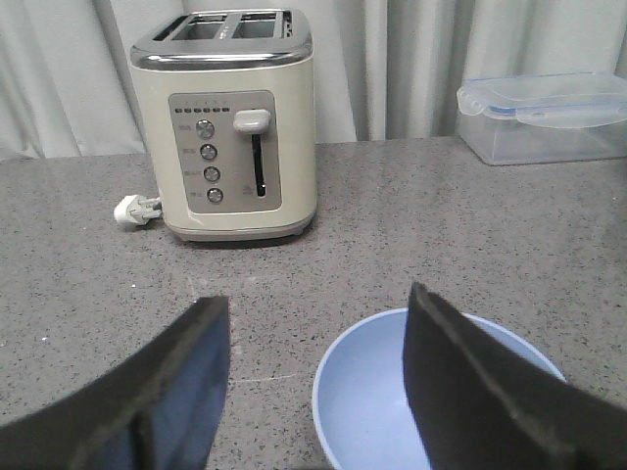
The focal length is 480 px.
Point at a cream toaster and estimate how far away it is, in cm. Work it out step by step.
Pixel: (222, 78)
Edges: (144, 127), (313, 122)
Size in pixels = sqrt((313 - 144)**2 + (127 - 122)**2) = 169 px
Physical size ~ 14.2 cm
Depth = focal length * physical size / size in pixels = 480 * 14.2 / 169 = 40.3 cm
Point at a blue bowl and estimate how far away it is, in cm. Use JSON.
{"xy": [362, 415], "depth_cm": 28.8}
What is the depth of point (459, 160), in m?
0.615
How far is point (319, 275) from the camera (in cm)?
42.2
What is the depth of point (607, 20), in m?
0.642
